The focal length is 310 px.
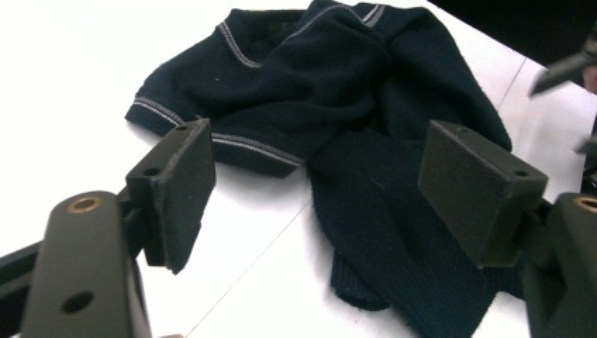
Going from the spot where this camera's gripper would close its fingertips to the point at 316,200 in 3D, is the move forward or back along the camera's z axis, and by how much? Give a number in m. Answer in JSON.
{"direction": "forward", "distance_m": 0.126}

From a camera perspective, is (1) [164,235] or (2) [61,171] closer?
(1) [164,235]

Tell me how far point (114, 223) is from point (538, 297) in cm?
9.9

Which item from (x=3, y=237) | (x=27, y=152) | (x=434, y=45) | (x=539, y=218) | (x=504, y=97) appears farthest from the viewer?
(x=504, y=97)

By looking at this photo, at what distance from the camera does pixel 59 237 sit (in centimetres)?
6.3

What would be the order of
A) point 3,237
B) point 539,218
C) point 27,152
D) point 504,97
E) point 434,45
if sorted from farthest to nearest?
1. point 504,97
2. point 434,45
3. point 27,152
4. point 3,237
5. point 539,218

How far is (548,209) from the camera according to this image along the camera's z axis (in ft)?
0.256

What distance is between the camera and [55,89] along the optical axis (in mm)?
246

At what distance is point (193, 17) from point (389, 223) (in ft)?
0.959

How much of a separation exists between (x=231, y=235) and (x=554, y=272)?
18.0 cm

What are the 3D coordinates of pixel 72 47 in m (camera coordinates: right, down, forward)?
(-0.204, -0.110, 0.273)

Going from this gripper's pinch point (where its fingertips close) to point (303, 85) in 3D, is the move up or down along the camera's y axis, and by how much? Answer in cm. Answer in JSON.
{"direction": "up", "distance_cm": 6.1}

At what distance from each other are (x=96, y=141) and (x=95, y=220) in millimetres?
197

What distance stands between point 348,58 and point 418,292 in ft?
0.593

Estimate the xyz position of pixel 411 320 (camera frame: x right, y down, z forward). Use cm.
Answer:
(7.5, 10.0, 20.1)

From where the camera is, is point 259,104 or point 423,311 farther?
point 259,104

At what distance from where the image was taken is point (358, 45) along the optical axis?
240 mm

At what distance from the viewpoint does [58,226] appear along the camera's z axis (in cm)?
6.6

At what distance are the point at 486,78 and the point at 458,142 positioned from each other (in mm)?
367

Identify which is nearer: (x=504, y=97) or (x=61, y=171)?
(x=61, y=171)

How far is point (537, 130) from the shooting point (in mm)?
352

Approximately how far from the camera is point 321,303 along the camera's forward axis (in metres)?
0.203

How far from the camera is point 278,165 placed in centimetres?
23.0

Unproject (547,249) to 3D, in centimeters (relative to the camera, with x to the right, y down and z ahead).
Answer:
(5.8, 1.9, 7.1)

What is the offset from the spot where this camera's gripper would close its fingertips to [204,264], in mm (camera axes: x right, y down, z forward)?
(-66, 67, 93)

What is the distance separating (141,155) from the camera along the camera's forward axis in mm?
232

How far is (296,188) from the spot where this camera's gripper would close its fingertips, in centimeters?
14.0
